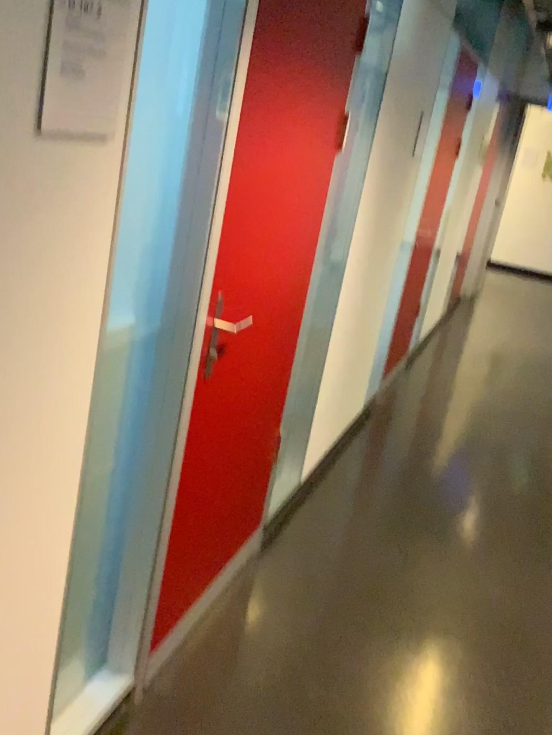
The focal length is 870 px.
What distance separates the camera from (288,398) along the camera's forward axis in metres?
3.24

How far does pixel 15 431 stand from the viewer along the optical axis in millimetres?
1417

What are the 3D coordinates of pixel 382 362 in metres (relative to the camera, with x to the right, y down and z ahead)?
(0.61, -0.03, 4.92)

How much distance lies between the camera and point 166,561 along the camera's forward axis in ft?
7.88

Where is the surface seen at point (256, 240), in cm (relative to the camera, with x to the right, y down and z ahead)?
(-5, -34, 234)

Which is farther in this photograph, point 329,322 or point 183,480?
point 329,322

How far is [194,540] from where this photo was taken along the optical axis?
8.37 ft

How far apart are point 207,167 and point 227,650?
1507mm

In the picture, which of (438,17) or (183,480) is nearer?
(183,480)

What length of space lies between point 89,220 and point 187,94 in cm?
54

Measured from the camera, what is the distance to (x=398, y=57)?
355cm

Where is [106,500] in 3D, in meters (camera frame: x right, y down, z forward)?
(-0.41, 0.32, 2.09)

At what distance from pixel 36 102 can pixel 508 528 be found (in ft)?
10.6

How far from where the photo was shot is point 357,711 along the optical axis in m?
2.49

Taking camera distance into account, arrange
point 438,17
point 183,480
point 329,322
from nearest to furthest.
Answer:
point 183,480
point 329,322
point 438,17

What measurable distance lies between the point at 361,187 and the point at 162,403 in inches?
64.4

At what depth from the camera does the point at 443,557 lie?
3537 mm

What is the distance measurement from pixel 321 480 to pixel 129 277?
2.33 metres

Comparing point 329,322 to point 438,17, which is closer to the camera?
point 329,322

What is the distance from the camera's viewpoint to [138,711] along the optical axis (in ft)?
7.69

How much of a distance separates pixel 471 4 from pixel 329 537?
275 cm

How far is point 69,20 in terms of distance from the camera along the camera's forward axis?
124 centimetres

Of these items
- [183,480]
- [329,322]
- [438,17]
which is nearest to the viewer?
[183,480]
